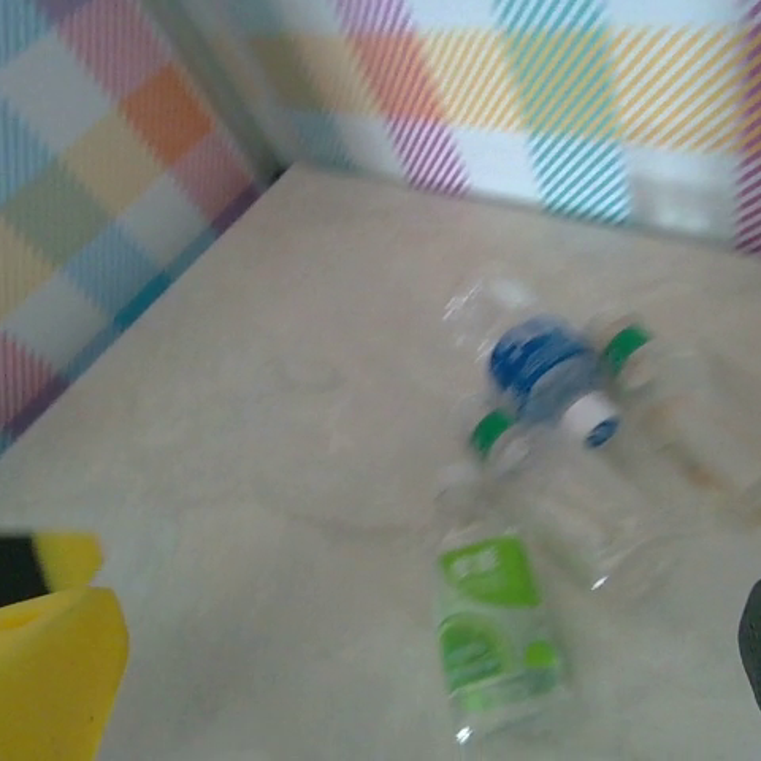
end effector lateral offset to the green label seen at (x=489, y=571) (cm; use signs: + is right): +3
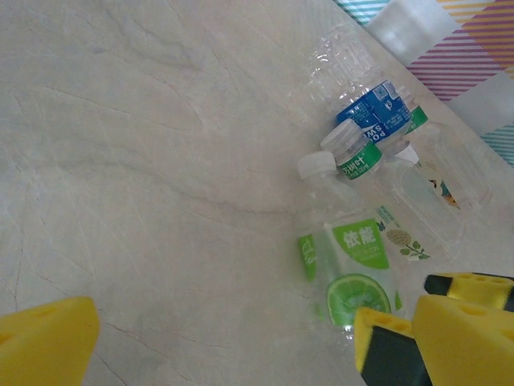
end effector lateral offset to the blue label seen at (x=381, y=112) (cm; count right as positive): +12
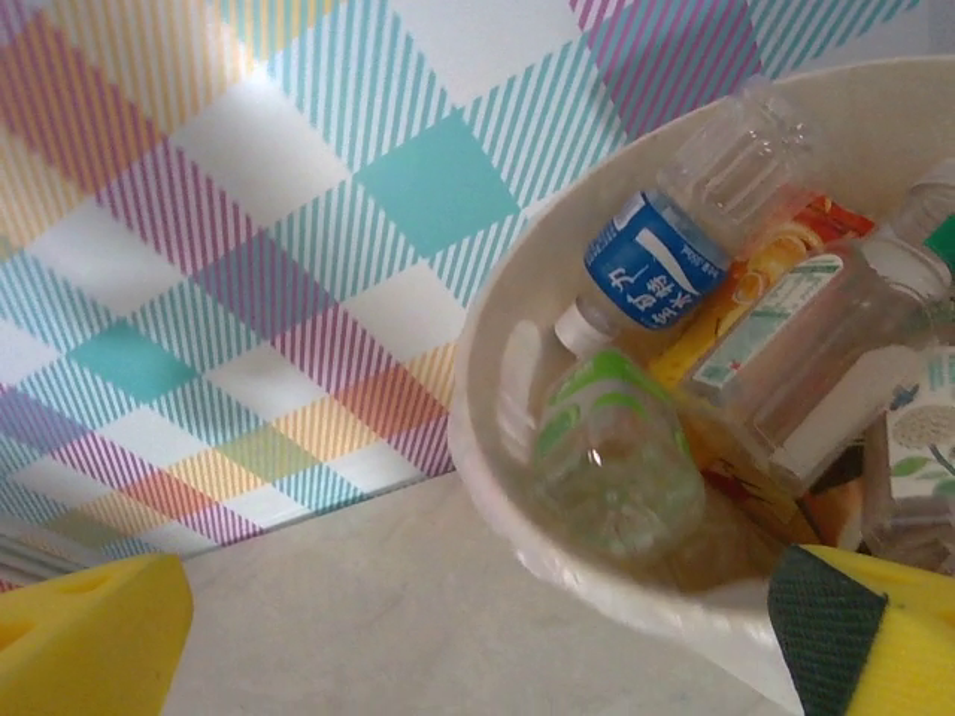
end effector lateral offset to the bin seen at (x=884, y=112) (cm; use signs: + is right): +19
